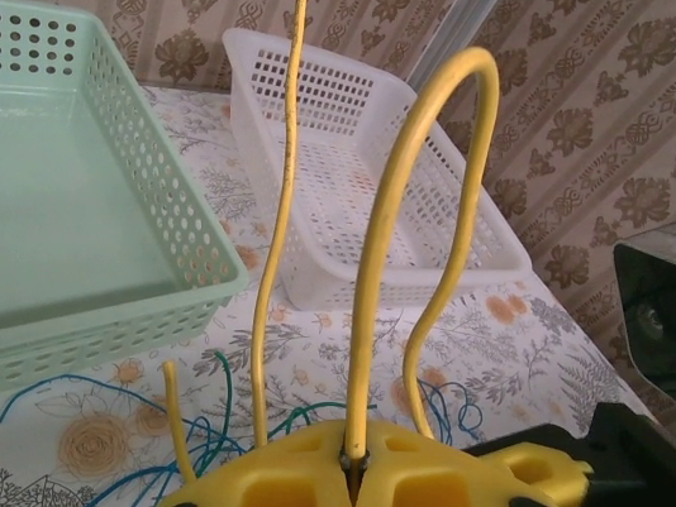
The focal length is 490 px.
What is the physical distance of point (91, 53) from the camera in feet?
1.57

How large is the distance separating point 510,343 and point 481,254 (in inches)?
4.81

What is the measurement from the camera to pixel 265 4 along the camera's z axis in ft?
2.03

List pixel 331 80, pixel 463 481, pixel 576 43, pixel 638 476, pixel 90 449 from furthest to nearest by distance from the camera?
pixel 576 43 → pixel 331 80 → pixel 90 449 → pixel 638 476 → pixel 463 481

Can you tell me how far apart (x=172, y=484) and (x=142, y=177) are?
25.3cm

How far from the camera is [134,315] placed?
0.940 feet

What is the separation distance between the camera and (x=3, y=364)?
269 mm

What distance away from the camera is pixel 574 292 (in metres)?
0.72

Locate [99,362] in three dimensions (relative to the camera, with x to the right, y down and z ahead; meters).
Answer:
(-0.163, 0.074, 0.335)

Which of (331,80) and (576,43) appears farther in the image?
(576,43)

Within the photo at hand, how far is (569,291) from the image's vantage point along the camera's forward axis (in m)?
0.73

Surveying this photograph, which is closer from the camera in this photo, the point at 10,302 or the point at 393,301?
the point at 10,302

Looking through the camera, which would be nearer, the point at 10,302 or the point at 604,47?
the point at 10,302

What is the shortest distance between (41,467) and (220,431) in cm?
11.0

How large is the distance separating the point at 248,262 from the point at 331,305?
89 mm

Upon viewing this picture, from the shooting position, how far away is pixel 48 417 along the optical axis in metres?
0.30

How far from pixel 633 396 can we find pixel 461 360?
28.2 cm

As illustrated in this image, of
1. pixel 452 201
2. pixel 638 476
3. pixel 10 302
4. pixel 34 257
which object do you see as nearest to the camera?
pixel 638 476

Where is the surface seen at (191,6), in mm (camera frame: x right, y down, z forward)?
(-168, -284, 573)

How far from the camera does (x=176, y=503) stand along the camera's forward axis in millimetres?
63

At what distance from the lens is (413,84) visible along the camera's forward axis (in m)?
0.87

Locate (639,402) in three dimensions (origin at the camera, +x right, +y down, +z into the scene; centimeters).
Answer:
(38.6, 19.1, 61.5)

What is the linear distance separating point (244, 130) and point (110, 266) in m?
0.19
